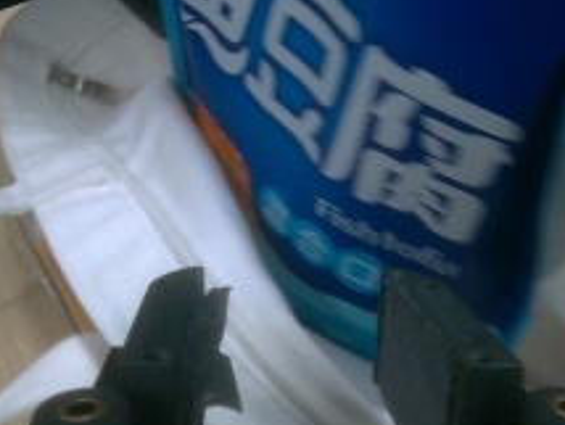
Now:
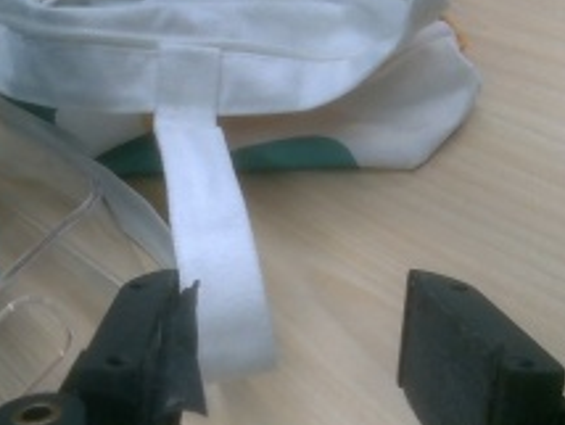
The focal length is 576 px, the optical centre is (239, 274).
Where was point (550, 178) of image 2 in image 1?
out of view
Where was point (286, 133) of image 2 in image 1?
out of view
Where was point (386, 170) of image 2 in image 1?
out of view
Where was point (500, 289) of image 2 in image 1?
out of view
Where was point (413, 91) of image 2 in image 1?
out of view
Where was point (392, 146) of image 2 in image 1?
out of view
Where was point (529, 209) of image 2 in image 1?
out of view
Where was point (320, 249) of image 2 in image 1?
out of view
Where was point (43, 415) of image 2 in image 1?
on the gripper
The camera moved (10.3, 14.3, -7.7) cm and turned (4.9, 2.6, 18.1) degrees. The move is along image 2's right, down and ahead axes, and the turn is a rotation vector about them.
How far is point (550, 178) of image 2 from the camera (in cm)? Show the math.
Match in image 1: out of view, so can't triangulate
Estimated depth ≈ 23.1 cm
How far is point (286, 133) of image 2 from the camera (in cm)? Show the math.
Match in image 1: out of view, so can't triangulate
Estimated depth ≈ 24.6 cm
